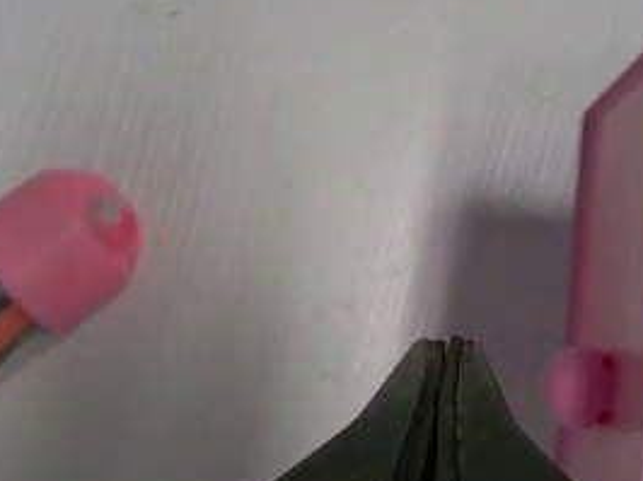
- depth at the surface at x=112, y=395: 32.5 cm
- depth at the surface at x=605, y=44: 33.7 cm
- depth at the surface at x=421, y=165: 33.2 cm
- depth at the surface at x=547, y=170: 33.2 cm
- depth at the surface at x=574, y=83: 33.5 cm
